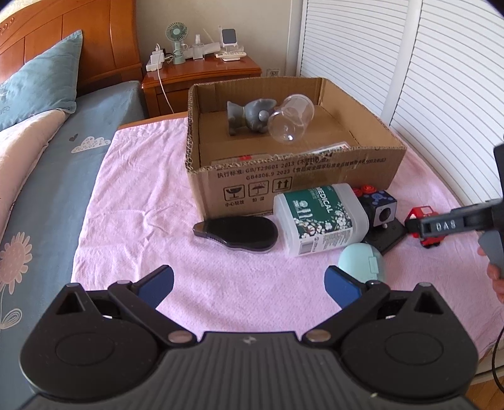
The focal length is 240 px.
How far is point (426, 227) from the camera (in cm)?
18.2
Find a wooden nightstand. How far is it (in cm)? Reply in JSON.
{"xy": [202, 79], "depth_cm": 78.7}
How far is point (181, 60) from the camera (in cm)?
87.2
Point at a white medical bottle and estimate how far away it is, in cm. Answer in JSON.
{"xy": [318, 219], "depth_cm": 21.0}
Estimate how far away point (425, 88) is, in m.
0.43
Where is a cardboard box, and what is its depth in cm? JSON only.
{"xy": [296, 161], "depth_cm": 21.4}
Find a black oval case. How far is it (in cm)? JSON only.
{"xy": [236, 233], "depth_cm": 23.7}
